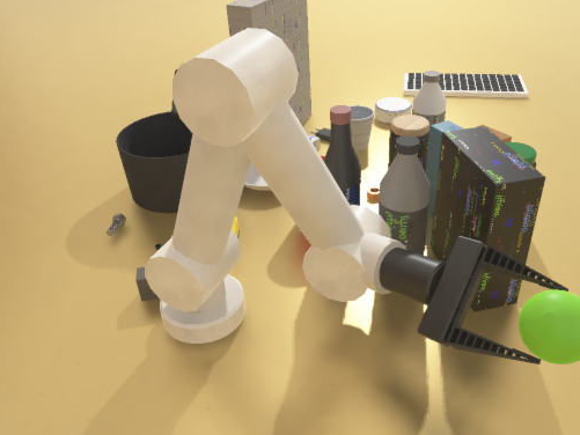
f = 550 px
Camera distance of the bottle at <405, 197>, in centimeters? Format: JSON Answer: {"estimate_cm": 71.3}
How far do you reckon the cup at <361, 126> is from the box at <485, 205>, in centimeters? Format: JSON Answer: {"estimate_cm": 48.9}
Taking the box at <485, 205> as the reference, how far behind it is the keyboard at <471, 85> in depth, in centimeters? Format: JSON Answer: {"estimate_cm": 70.6}
How much distance separates the camera from the cup at <361, 126>, in centimeters? Format: JSON Answer: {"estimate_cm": 111.3}
Is the surface at <20, 178> nearer the camera than the surface at <287, 172>, or is it the reverse? Format: JSON Answer: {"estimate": "surface at <287, 172>"}
How far is the bottle at <405, 197> from the keyboard at <471, 85>, in centimeters? Format: JSON Answer: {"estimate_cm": 79.0}
